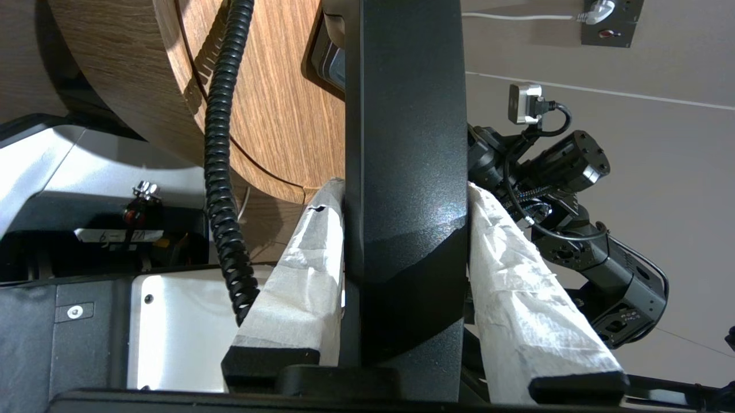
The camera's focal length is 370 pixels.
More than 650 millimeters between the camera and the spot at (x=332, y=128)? No.
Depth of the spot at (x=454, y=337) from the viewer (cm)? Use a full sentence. Seen from the camera, the spot at (x=454, y=337) lies at a depth of 9.9 centimeters.
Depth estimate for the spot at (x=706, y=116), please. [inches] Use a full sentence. The z-distance from the camera to the spot at (x=706, y=116) is 31.2 inches.
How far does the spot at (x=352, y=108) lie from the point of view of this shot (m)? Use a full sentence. In camera coordinates, the spot at (x=352, y=108) has a depth of 0.102 meters.
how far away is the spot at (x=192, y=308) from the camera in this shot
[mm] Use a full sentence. The distance from the camera to the spot at (x=192, y=308) is 432 millimeters.
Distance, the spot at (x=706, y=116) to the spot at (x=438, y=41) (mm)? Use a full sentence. A straight line from the spot at (x=706, y=116) to the spot at (x=438, y=41) would be 990 millimeters long.
